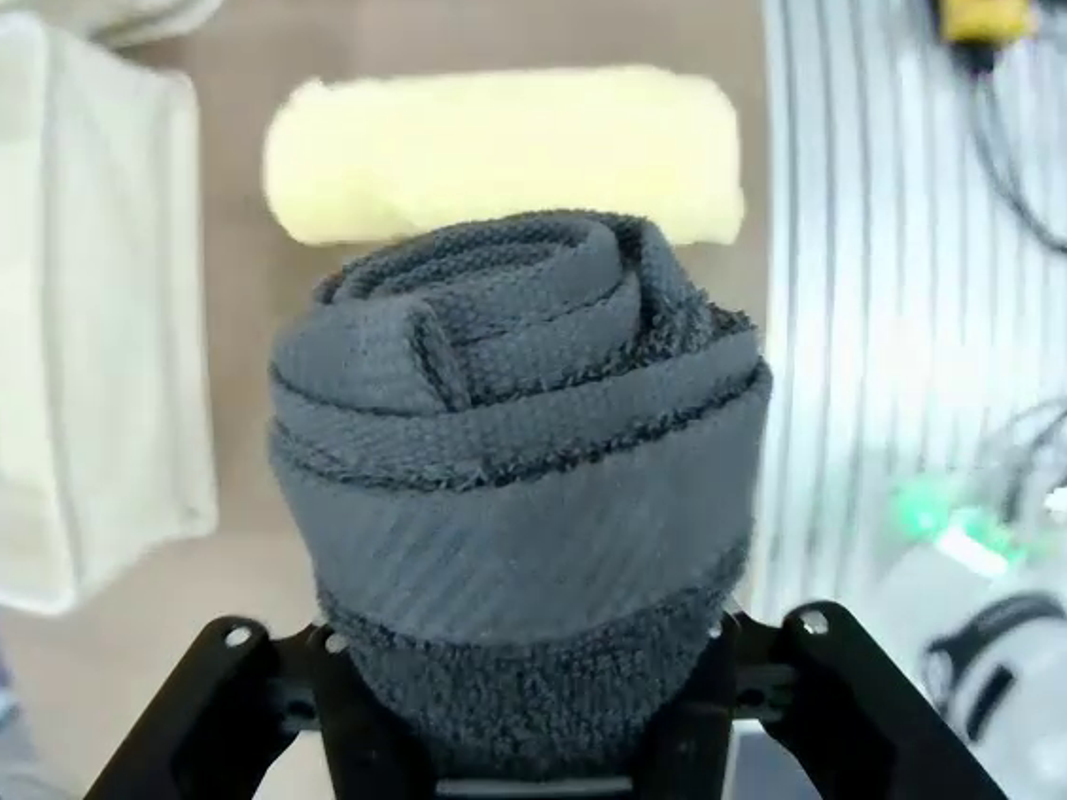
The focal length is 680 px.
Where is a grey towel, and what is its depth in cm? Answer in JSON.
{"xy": [517, 430], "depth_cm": 7.4}
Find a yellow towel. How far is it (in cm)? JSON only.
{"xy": [369, 161], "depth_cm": 28.5}
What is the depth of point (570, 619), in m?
0.079
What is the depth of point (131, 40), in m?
0.354
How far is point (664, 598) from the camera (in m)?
0.084
